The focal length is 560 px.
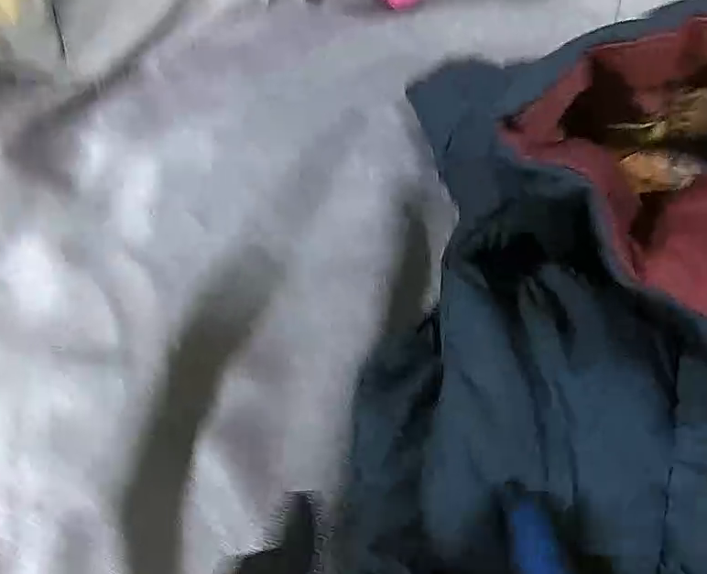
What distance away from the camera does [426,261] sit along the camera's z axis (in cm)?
23.8

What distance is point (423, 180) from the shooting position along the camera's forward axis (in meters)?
0.271

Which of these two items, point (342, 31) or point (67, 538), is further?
point (342, 31)

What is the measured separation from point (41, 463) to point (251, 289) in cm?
11.4

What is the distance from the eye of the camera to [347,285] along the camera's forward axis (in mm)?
232

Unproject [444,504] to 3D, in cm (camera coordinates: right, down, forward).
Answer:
(2.2, 5.4, 13.1)

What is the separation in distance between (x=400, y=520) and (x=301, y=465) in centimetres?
5.9

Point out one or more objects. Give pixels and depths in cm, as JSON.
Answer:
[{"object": "grey blanket", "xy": [95, 285], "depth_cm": 24.7}]

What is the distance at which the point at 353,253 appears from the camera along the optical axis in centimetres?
24.3

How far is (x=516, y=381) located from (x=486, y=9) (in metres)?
0.362

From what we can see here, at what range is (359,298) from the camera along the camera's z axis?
0.227 m

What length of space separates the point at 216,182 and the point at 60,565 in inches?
7.50

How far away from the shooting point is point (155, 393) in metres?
0.204

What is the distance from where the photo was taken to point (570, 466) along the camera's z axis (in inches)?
5.41

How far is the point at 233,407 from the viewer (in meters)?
0.200

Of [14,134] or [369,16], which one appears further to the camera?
[369,16]

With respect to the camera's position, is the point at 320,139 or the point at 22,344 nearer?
the point at 22,344

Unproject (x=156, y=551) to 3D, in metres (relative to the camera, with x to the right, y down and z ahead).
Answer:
(-0.069, 0.087, 0.168)
